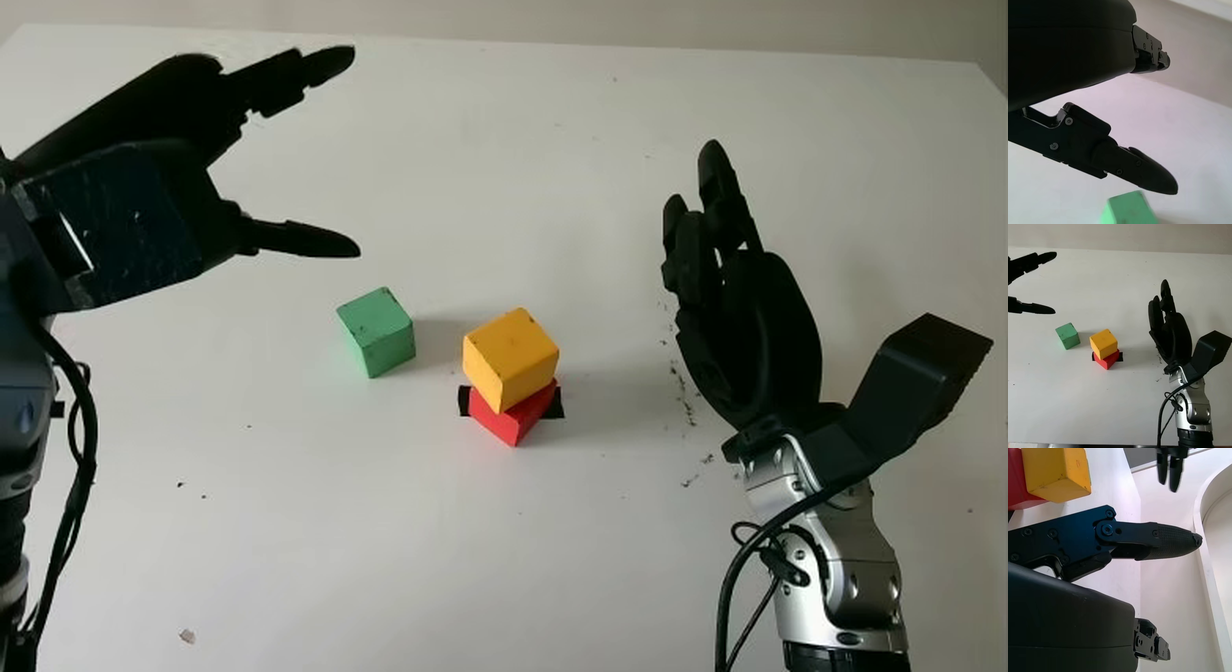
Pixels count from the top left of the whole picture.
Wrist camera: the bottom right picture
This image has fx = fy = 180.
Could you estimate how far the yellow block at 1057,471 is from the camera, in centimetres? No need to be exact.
14 cm
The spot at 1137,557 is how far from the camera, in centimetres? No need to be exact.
10 cm
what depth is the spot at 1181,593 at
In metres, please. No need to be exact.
0.49 m
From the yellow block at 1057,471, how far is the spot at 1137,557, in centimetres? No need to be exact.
9 cm
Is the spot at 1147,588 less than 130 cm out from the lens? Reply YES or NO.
YES
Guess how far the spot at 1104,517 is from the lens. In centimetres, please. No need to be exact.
9 cm
